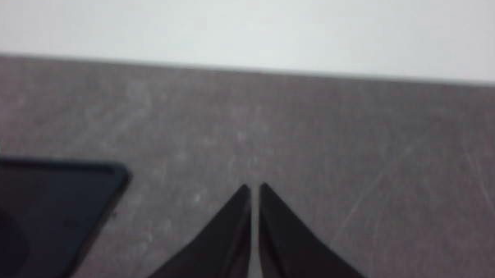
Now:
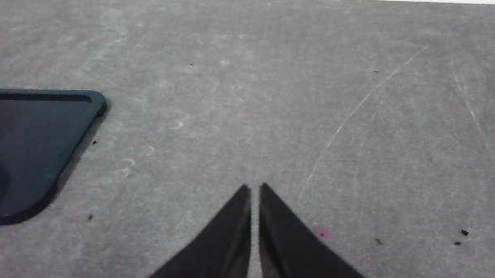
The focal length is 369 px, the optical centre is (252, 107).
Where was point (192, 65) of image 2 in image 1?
[210, 137]
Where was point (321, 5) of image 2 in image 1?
[334, 80]
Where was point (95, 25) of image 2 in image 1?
[121, 96]
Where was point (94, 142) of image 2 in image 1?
[115, 214]
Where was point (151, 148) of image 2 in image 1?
[169, 222]
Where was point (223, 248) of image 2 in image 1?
on the gripper
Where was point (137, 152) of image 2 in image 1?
[155, 226]
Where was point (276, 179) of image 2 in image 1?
hidden
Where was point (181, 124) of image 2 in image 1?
[198, 198]
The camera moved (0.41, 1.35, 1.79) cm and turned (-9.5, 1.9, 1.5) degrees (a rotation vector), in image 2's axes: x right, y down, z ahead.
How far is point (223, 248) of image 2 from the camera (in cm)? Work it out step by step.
In image 1: it moves with the camera, so can't triangulate
Estimated depth ≈ 8.2 cm
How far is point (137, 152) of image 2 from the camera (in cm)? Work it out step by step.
In image 1: (155, 226)
Lens distortion: small
With the camera's turn undone = (155, 226) rotated by (9.5, -1.9, -1.5) degrees = (148, 165)
Disparity in y = 165 - 152 = 13 px
Pixels from centre = 165 - 107 = 58 px
Depth = (focal length × move down - pixels from centre × move ahead) / disparity = (369 × 1.35 - 58 × 1.79) / 13 = (498.15 - 103.82) / 13 = 394.33 / 13 = 30.3 cm
